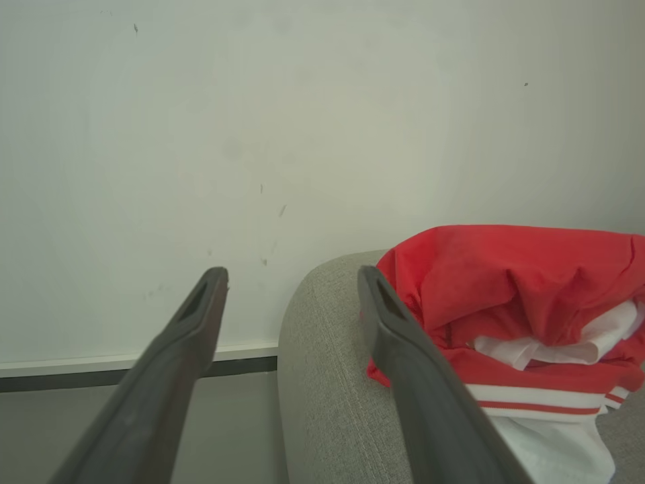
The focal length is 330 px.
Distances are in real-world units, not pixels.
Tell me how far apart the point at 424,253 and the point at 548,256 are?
0.271 feet

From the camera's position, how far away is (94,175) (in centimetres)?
44.2

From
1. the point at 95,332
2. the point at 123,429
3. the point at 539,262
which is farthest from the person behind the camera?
the point at 95,332

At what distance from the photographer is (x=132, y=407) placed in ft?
0.188

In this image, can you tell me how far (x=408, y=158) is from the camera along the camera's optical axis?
0.533m

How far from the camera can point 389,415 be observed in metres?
0.216

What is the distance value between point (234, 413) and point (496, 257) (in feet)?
1.792

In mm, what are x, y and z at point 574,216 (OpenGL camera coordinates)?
(485, 49, -644)

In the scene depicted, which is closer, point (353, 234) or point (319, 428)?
point (319, 428)

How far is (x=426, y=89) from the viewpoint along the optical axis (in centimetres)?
49.6

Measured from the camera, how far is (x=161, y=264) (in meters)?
0.513

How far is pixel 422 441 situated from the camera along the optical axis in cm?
6.2

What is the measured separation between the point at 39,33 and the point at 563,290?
575 mm

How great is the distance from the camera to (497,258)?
0.177m

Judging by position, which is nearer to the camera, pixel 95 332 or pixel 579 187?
pixel 95 332

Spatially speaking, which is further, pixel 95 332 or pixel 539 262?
pixel 95 332

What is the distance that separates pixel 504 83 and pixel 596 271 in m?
0.450

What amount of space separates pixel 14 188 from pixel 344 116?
1.573ft

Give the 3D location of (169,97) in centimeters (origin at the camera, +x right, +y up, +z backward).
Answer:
(-20.3, 19.1, -43.0)

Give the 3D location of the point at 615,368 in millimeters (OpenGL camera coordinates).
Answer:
(165, -71, -179)

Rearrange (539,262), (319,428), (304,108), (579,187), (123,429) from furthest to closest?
(579,187) → (304,108) → (319,428) → (539,262) → (123,429)

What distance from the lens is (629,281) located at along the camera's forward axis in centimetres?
16.8

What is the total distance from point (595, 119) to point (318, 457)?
0.678 meters
